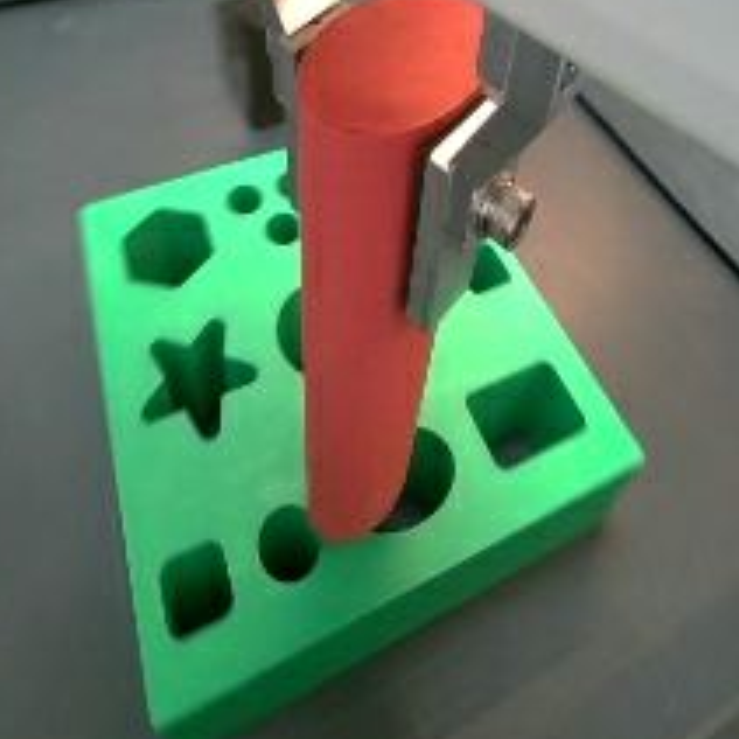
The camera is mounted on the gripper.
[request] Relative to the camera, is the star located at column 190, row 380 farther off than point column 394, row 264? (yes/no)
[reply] Yes
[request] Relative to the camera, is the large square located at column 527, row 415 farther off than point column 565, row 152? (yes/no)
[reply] No
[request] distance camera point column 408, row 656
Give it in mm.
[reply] Roughly 264 millimetres
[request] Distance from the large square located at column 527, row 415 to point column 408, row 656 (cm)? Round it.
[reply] Roughly 12 centimetres
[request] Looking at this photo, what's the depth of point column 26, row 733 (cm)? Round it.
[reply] Roughly 23 centimetres
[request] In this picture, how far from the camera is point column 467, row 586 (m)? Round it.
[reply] Roughly 0.26 metres
